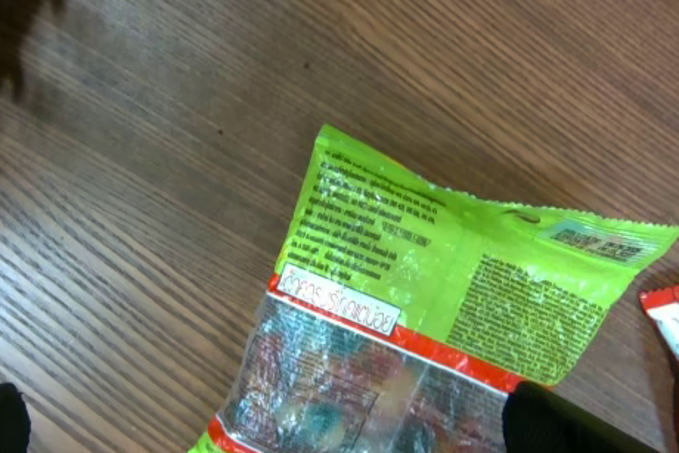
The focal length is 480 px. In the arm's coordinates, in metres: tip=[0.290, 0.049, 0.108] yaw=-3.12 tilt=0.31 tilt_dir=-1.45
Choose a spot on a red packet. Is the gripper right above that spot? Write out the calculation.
Red packet: pixel (662, 307)
Spot straight below the gripper: (274, 285)
Error right in the image ≈ 0.169 m
Error up in the image ≈ -0.010 m
Image right, in the arm's axes = (cos(yaw), sin(yaw)) = (cos(-3.12), sin(-3.12)) = (-1.000, -0.022)
Image up, in the arm's axes = (-sin(yaw), cos(yaw)) = (0.022, -1.000)
Move = error right × image right + error up × image up = 0.169 × (-1.000, -0.022) + (-0.010) × (0.022, -1.000) = (-0.169, 0.006) m
Goal = tip + move = (0.290, 0.049) + (-0.169, 0.006) = (0.121, 0.055) m
Length of the move = √((-0.169)² + 0.006²) = 0.169 m
Lined up (within 0.02 m)? 0.169 ≥ 0.02, so no
